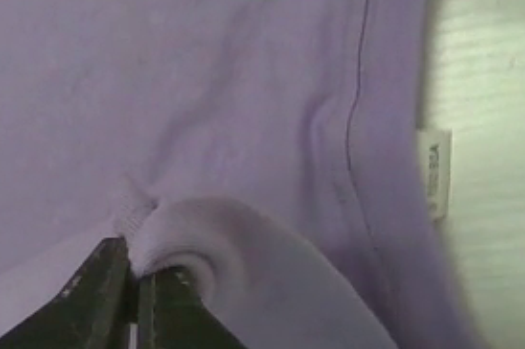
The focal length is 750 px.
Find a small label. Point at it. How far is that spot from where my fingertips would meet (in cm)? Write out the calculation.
Where the fingertips would meet: pixel (135, 265), depth ≈ 14.9 cm
Small label: pixel (432, 140), depth ≈ 20.6 cm
Ahead = object depth - fingertip depth = 20.6 - 14.9 = 5.7 cm
Right of the fingertips ≈ 7.9 cm
Down from the fingertips ≈ -2.8 cm
Straight-line distance = √(ahead² + right² + down²) = √(5.7² + 7.9² + (-2.8)²) = 10.1 cm
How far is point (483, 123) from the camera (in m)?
0.201
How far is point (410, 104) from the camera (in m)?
0.205
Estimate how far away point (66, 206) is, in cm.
26.3
